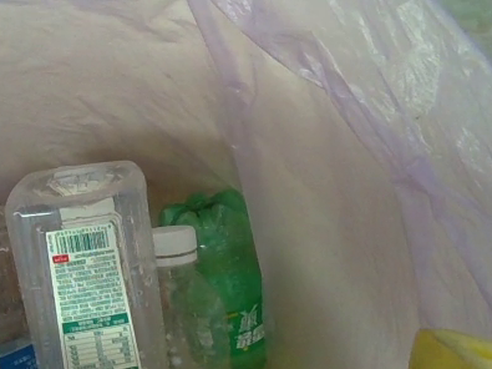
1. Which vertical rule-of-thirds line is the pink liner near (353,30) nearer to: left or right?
right
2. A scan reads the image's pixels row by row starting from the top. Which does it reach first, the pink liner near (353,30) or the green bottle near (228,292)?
the pink liner
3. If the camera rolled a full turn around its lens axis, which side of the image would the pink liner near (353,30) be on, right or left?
right
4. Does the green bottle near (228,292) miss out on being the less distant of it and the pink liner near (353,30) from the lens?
yes
